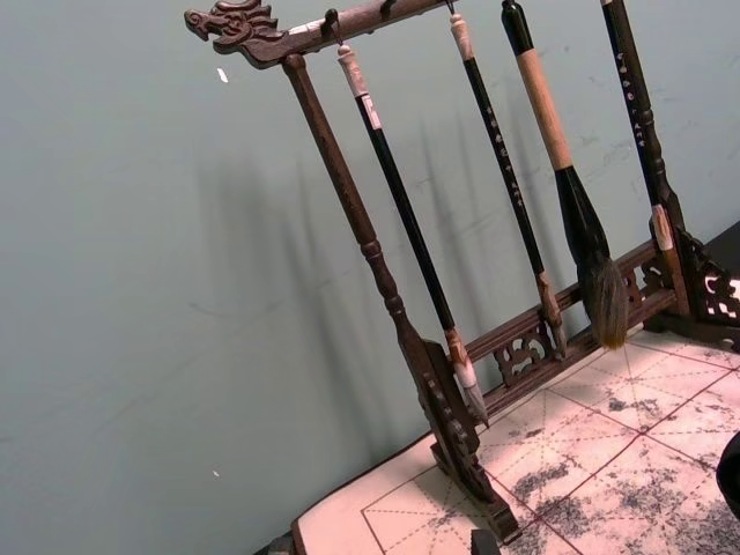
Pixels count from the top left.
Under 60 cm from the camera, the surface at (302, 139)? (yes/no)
Yes
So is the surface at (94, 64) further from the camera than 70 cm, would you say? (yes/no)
No
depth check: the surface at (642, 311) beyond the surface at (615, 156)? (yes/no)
No
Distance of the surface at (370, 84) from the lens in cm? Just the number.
34.9
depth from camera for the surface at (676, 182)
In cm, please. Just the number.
45.6
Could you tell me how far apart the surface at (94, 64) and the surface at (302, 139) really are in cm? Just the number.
14.2
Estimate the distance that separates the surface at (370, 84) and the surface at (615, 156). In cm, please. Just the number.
23.8
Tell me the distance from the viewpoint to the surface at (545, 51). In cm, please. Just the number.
38.5
